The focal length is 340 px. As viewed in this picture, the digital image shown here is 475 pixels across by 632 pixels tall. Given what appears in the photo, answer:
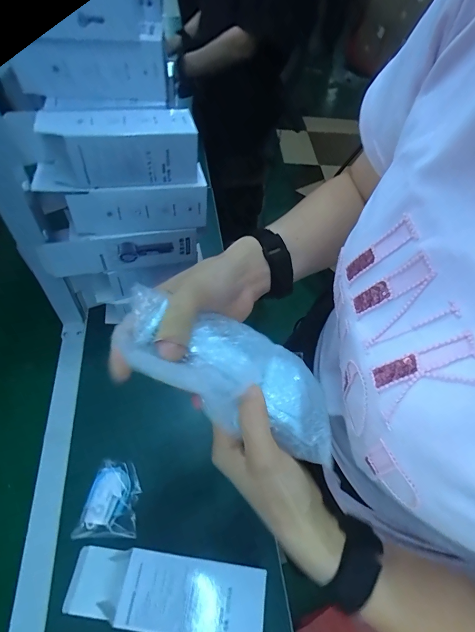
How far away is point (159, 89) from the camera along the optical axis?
0.516 m

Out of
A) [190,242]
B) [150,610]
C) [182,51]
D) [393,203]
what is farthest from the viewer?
[182,51]

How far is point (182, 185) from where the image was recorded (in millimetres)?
478

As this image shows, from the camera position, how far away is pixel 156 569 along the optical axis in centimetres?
39.5

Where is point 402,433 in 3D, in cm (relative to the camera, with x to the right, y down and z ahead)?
(8.6, 6.1, 17.6)

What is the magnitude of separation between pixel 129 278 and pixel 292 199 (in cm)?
168.0

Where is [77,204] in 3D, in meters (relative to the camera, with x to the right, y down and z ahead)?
(-0.213, -0.149, 0.450)

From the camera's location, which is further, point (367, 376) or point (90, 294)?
point (90, 294)

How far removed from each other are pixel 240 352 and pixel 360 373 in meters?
0.088

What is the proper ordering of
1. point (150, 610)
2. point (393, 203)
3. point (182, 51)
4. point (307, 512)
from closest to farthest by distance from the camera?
1. point (393, 203)
2. point (307, 512)
3. point (150, 610)
4. point (182, 51)

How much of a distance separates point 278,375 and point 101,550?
386 mm

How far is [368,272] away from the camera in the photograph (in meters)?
0.217

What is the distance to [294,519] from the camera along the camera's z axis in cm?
23.6

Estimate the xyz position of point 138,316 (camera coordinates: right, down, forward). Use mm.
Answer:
(-72, 0, 246)

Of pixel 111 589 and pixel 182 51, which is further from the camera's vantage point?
pixel 182 51

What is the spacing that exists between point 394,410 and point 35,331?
3.072 ft

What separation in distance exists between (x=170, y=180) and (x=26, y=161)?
18.7 cm

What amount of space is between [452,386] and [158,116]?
0.456 m

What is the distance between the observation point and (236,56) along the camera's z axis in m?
1.022

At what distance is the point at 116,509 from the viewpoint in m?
0.466

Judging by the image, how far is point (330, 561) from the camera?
9.16 inches

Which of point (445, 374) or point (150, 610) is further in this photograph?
point (150, 610)

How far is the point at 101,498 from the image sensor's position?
47.2 cm
